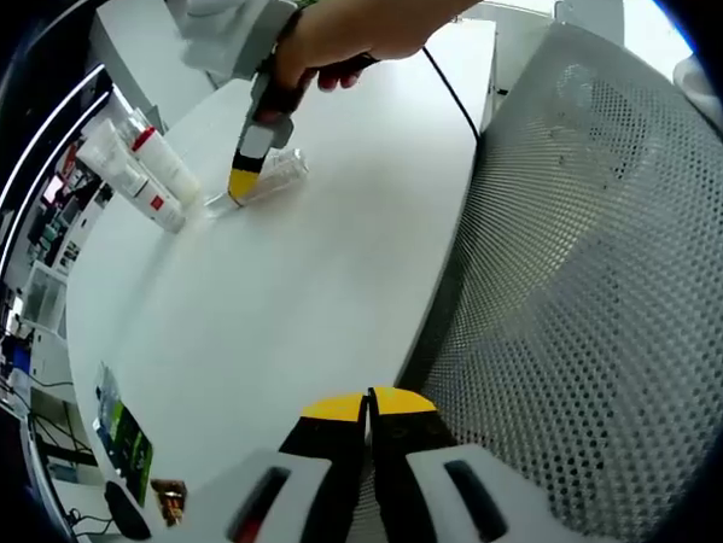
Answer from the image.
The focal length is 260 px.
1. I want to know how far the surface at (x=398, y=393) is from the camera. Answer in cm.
Approx. 9.6 cm
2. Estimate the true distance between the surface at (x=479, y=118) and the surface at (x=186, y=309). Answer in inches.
Approx. 14.8 in
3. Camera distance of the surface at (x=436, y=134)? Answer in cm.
Approx. 23.5 cm
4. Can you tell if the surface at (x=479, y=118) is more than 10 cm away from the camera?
Yep
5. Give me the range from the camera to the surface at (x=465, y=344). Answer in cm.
Approx. 13.8 cm
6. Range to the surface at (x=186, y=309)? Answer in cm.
Approx. 20.0 cm
